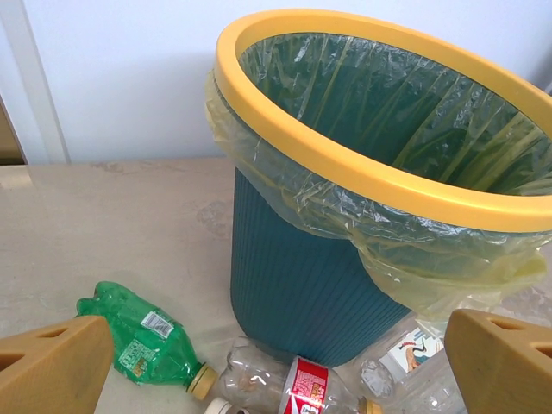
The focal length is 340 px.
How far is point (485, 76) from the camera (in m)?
0.310
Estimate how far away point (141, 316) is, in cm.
34.5
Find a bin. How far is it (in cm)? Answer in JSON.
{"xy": [384, 140], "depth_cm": 38.8}
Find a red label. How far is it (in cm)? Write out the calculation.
Position in the image: (307, 390)
Endpoints: (290, 385), (326, 390)
Size in the image = sqrt((326 - 290)^2 + (390 - 385)^2) = 36 px
Physical size ≈ 3.4 cm
Depth = focal length * physical size / size in the image = 340 * 3.4 / 36 = 32.1 cm
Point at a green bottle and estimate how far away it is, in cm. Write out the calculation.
Position in the image: (153, 349)
Endpoints: (85, 298), (207, 391)
Size in the image = sqrt((207 - 85)^2 + (391 - 298)^2) = 153 px
Physical size ≈ 15.6 cm
Depth = focal length * physical size / size in the image = 340 * 15.6 / 153 = 34.7 cm
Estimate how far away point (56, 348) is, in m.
0.073
